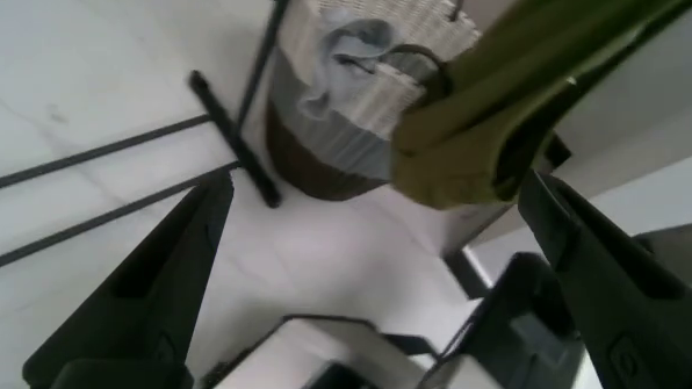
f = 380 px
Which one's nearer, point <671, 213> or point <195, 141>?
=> point <671, 213>
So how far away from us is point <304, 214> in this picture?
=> 969 millimeters
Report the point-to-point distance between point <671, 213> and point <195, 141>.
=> 965 millimeters
